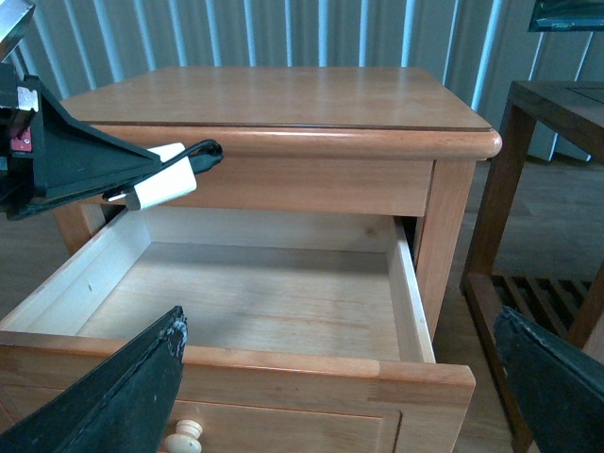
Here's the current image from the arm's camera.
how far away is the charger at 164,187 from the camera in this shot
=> 22.1 centimeters
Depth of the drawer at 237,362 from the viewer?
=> 23.2 centimeters
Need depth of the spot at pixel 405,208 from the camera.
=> 37.5 centimeters
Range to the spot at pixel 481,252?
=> 81.9 centimeters
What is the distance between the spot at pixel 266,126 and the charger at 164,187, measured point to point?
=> 14.6 centimeters
